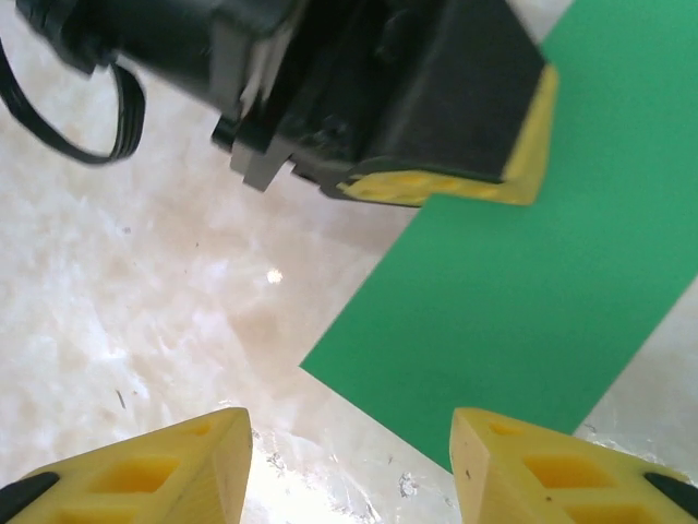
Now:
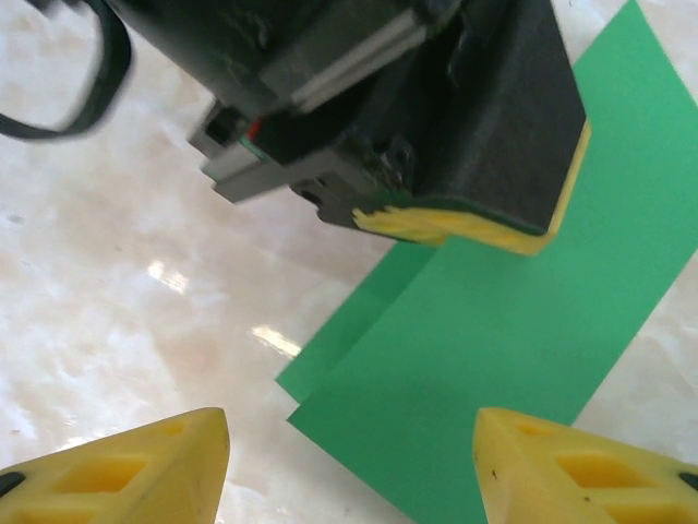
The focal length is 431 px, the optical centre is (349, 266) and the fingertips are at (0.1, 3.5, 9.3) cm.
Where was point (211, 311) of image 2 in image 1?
[269, 290]
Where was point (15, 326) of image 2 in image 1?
[131, 313]
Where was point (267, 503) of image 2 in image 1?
[321, 451]
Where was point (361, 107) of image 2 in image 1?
[293, 98]
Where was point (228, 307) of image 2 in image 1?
[282, 285]
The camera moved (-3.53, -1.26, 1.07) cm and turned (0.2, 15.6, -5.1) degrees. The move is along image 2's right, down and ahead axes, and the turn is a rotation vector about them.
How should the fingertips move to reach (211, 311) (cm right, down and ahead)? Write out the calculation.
Same point in image 1: (269, 290)
Lens distortion: small
With the camera's turn undone = (269, 290) rotated by (-0.2, -15.6, 5.1) degrees = (136, 280)
Parallax in x = 136 - 211 = -75 px
Pixels from centre = 136 - 349 = -213 px
Depth = (focal length × move right - pixels from centre × move ahead) / parallax = (431 × (-3.53) - (-213) × 1.07) / (-75) = (-1521.43 - (-227.91)) / (-75) = -1293.52 / (-75) = 17.2 cm
Right of the camera = (x - centre x) × depth / focal length = (211 - 349) × 17.2 / 431 = -5.5 cm
Down from the camera = (y - centre y) × depth / focal length = (311 - 266) × 17.2 / 431 = 1.8 cm
Offset = (right, down, depth) - fingertips = (-5.5, 1.8, 17.2) - (0.1, 3.5, 9.3) = (-5.6, -1.7, 7.9) cm
Between the fingers? no
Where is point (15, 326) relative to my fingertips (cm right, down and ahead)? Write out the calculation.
Same point in image 1: (131, 313)
Lens distortion: small
With the camera's turn undone = (131, 313) rotated by (-0.2, -15.6, 5.1) degrees = (-49, 295)
Parallax in x = -49 - 15 = -64 px
Pixels from centre = -49 - 349 = -398 px
Depth = (focal length × move right - pixels from centre × move ahead) / parallax = (431 × (-3.53) - (-398) × 1.07) / (-64) = (-1521.43 - (-425.86)) / (-64) = -1095.57 / (-64) = 17.1 cm
Right of the camera ≈ -13.5 cm
Down from the camera ≈ 2.4 cm
Offset = (right, down, depth) - fingertips = (-13.5, 2.4, 17.1) - (0.1, 3.5, 9.3) = (-13.6, -1.1, 7.8) cm
Between the fingers? no
